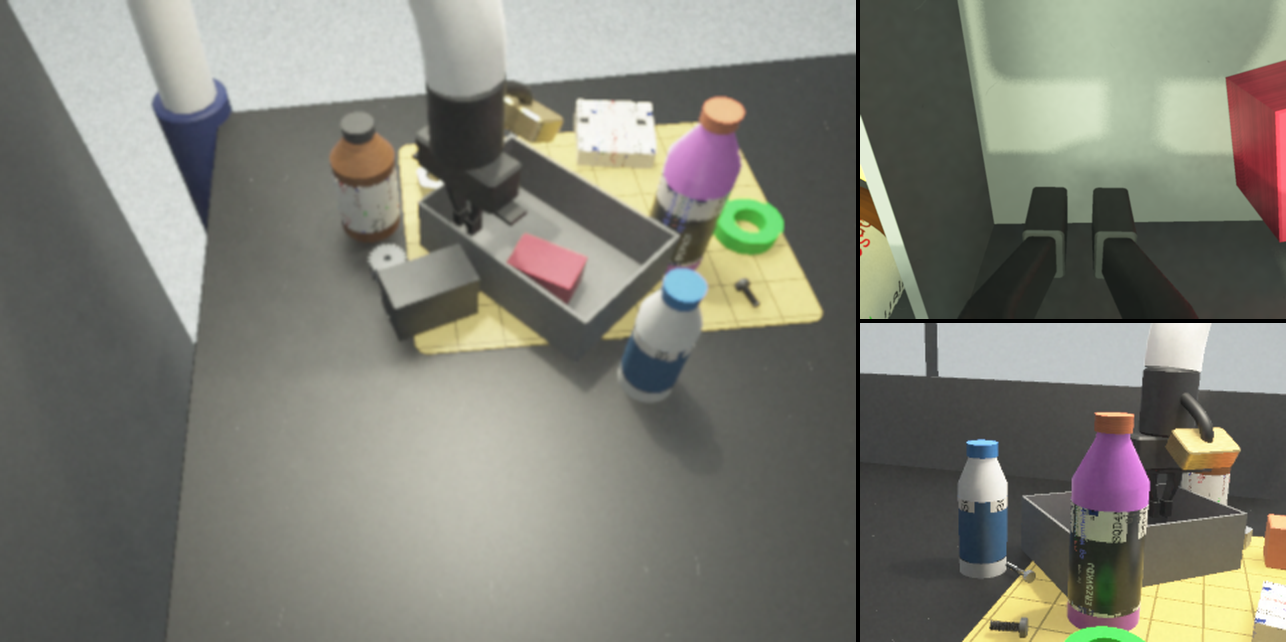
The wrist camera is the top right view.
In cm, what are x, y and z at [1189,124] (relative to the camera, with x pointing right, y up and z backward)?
(4.0, 1.2, -11.8)

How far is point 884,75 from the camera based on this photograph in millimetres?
61

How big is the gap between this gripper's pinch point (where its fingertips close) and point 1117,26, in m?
0.06

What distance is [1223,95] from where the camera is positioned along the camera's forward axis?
11.3 centimetres

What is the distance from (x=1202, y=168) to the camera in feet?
0.41

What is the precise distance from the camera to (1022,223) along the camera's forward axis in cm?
13.9

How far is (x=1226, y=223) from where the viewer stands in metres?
0.14

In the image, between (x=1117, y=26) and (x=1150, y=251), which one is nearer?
(x=1117, y=26)

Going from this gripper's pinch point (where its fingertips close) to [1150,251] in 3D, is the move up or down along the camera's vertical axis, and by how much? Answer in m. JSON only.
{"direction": "down", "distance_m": 0.019}

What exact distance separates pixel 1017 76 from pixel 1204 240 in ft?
0.29

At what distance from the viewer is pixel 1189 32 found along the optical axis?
10.4 cm

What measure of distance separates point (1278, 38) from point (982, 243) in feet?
0.38

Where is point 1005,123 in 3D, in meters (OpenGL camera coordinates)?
(-0.023, 0.012, -0.118)

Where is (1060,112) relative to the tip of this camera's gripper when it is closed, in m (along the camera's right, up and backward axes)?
(-0.006, 0.030, -0.017)

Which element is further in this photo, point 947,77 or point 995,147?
point 995,147

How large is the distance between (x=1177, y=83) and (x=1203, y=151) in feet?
0.09

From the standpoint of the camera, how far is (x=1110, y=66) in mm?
109

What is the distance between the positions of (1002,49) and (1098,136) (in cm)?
4.3

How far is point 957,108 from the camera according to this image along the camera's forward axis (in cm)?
9.9

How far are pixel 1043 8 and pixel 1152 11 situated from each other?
0.03m

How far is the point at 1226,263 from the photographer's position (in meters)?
0.12

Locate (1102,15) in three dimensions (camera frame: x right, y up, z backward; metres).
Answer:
(0.009, 0.043, -0.102)

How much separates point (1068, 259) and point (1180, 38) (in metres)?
0.08

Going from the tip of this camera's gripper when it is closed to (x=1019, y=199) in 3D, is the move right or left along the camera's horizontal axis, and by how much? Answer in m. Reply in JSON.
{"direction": "left", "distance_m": 0.023}

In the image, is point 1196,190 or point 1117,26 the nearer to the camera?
point 1117,26
